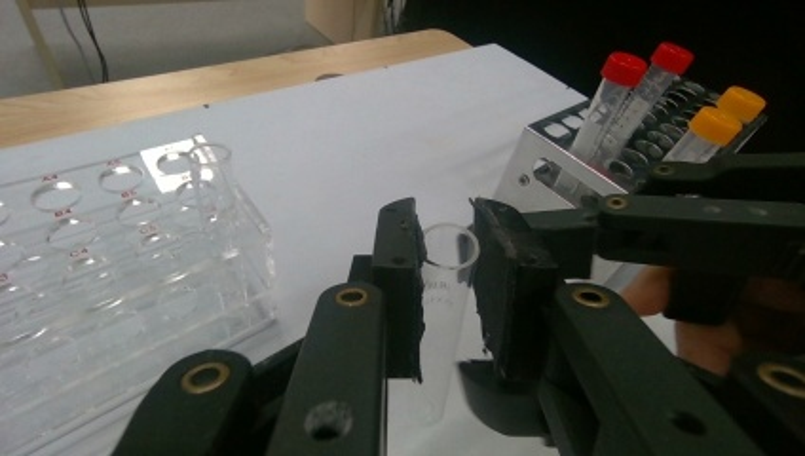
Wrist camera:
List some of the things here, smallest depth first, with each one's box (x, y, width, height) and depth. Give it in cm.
- clear acrylic tube rack: [0, 135, 275, 319]; 15.0 cm
- metal test tube rack: [494, 78, 273, 207]; 29.3 cm

